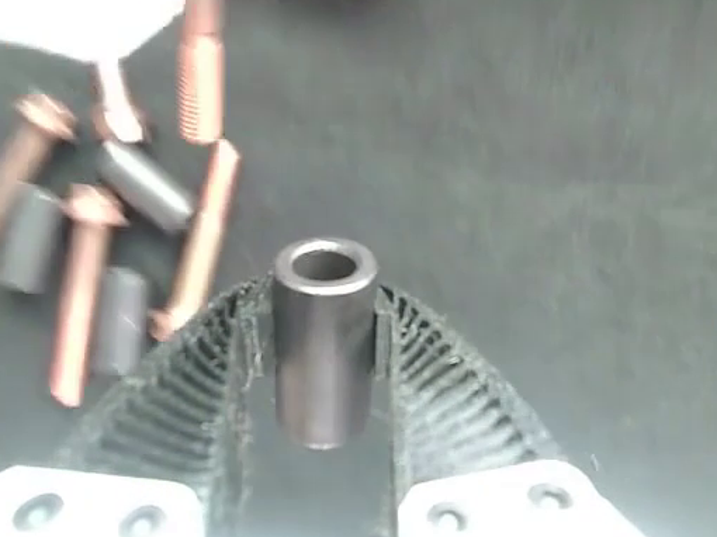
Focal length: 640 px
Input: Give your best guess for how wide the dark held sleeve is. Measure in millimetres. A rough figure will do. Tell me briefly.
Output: Around 19 millimeters, I'd say.
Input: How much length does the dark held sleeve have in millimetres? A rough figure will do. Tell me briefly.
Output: Maybe 42 millimeters.
